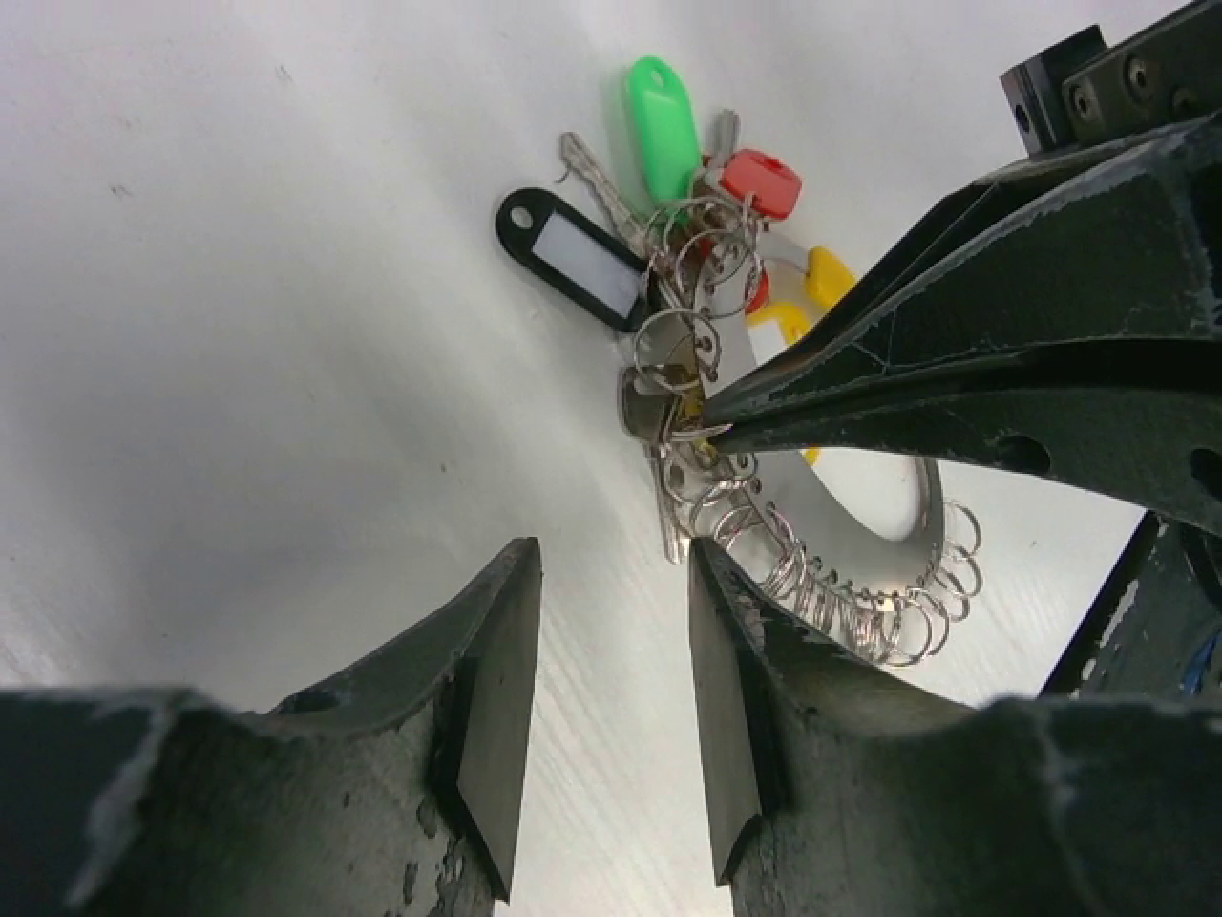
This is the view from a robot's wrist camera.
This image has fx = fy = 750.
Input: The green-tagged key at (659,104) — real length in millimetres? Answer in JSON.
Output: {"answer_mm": 40}
